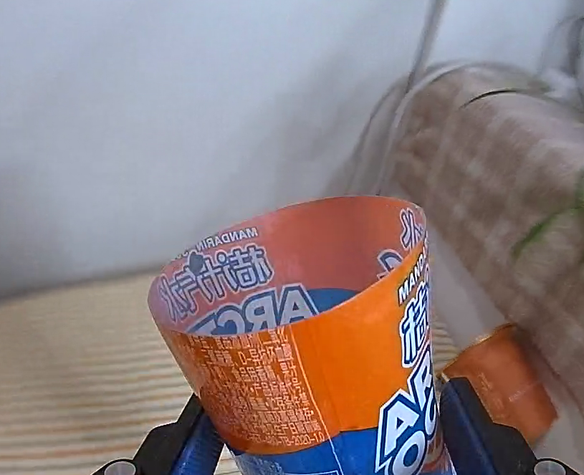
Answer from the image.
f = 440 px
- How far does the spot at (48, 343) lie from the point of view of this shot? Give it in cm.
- ~30.8 centimetres.
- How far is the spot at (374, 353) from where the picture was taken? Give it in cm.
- ~7.4 centimetres.
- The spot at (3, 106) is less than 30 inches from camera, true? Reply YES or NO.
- YES.
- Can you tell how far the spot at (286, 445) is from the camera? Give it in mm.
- ~78 millimetres.
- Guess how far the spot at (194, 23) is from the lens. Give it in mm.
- ~318 millimetres.
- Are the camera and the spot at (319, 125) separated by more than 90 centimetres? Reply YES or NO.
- NO.
